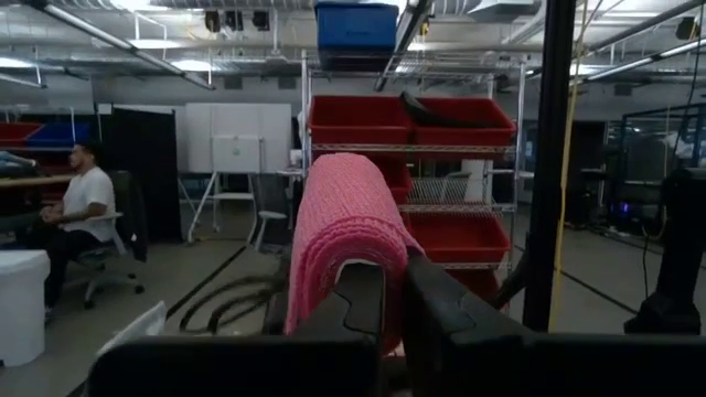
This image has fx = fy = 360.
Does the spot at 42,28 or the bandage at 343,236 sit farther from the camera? The spot at 42,28 is the farther one.
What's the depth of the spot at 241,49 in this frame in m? I'd estimate 4.23m.
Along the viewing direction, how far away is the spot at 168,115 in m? Roughly 4.37m from the viewpoint.
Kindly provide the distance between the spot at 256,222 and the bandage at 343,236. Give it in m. The distance is about 3.29m.
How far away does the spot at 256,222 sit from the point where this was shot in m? The camera is 3.25m from the spot at 256,222.
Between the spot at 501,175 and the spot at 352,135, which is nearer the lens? The spot at 352,135 is closer to the camera.
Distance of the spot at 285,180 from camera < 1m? No
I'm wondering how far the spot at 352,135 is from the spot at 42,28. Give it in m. About 4.39m.
